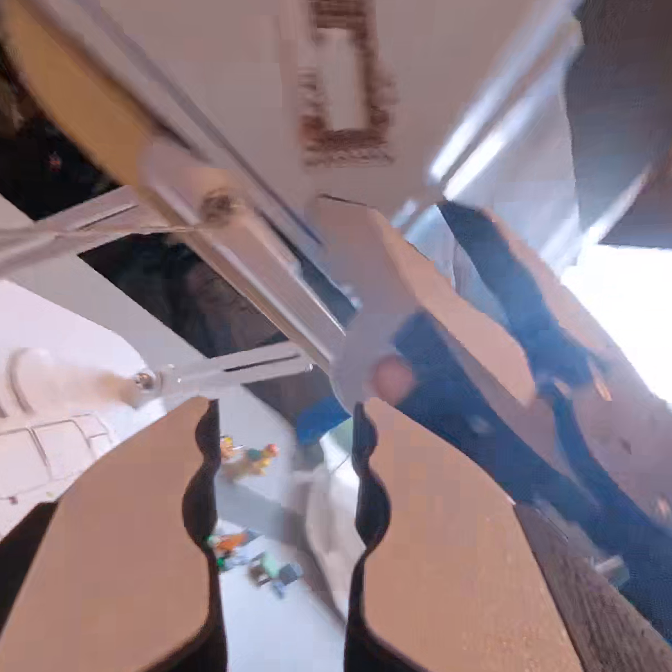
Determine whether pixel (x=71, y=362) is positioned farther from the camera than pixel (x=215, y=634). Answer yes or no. yes
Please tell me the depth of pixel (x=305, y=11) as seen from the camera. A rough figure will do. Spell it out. fifteen centimetres
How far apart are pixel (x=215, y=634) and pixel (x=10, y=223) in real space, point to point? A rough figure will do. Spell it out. thirty-eight centimetres
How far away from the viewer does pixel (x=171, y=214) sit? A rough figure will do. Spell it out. sixteen centimetres
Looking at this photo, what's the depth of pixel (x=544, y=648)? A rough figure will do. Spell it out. seven centimetres
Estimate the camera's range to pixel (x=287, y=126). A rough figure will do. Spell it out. seventeen centimetres
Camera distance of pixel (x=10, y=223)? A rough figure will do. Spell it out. thirty-seven centimetres
